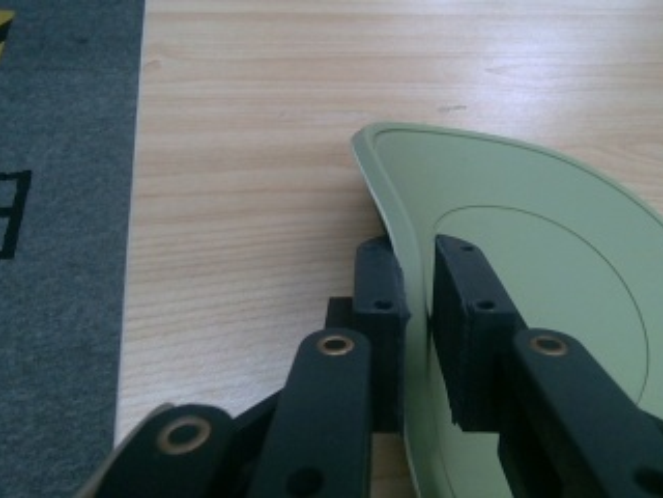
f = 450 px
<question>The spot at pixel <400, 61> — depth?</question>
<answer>approx. 0.22 meters</answer>
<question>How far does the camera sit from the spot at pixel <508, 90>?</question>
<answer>approx. 0.21 meters</answer>
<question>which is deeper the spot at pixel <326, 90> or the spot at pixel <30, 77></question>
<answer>the spot at pixel <30, 77></answer>
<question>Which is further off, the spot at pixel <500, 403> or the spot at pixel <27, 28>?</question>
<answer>the spot at pixel <27, 28></answer>
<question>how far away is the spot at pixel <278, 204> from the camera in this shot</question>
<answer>approx. 0.17 meters</answer>
